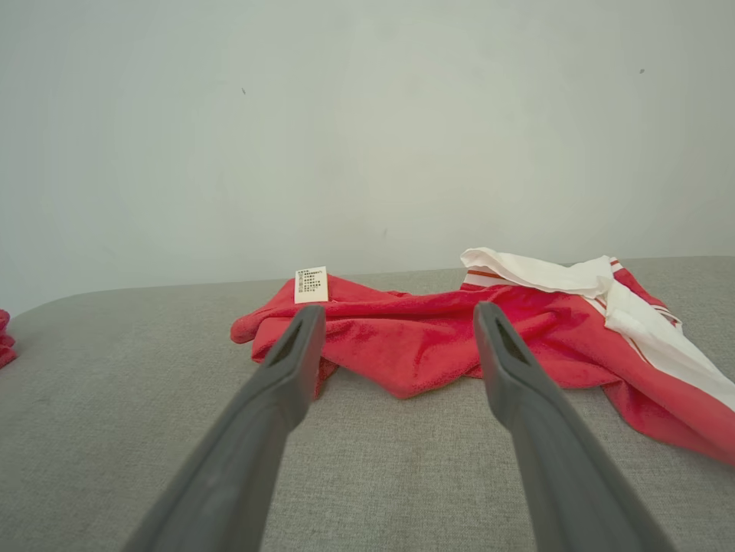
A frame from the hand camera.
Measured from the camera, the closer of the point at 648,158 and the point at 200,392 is the point at 200,392.
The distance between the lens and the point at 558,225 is 563 mm.
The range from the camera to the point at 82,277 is 853 mm.
